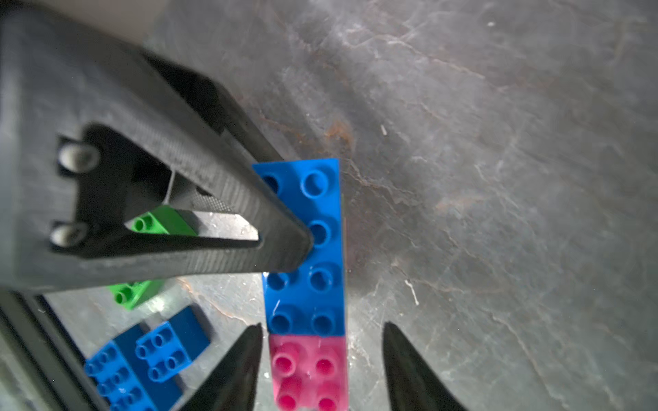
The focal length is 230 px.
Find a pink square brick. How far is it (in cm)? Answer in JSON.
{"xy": [307, 358], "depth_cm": 8.9}
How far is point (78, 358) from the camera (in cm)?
19.8
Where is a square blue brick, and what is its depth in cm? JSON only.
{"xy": [305, 294], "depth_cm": 8.5}
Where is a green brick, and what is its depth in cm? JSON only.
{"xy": [158, 221], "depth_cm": 14.8}
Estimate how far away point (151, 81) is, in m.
0.06
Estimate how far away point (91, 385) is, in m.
0.20
